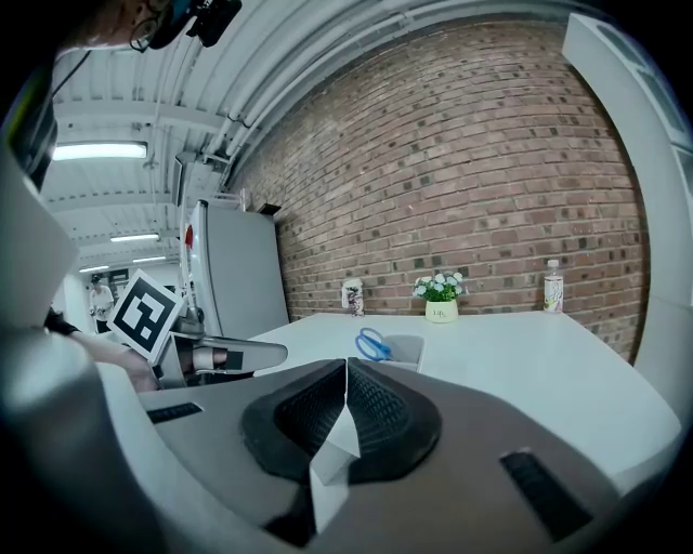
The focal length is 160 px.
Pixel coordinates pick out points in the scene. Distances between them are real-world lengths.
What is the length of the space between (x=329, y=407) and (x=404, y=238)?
2.300ft

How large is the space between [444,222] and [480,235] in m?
0.147

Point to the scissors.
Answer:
[374,345]

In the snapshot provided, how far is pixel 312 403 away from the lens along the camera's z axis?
0.230 feet

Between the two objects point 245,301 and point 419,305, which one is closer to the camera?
point 419,305

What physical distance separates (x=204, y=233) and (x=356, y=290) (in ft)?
2.959

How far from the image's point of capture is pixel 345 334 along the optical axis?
0.604 meters

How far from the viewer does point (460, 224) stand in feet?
1.787

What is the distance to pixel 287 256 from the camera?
117.9 cm

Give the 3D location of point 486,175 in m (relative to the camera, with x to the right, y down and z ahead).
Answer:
(0.528, -0.392, 0.449)

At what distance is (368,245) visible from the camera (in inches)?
31.06

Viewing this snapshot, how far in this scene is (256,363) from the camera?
15.2 cm

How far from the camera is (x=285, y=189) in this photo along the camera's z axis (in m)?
1.113

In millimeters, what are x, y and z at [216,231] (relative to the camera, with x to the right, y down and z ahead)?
(-765, -279, 784)

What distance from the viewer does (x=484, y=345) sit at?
33.4 centimetres

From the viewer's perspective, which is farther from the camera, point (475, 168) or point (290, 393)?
point (475, 168)

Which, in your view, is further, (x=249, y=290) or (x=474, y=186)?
(x=249, y=290)

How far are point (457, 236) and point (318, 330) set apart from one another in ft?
2.281
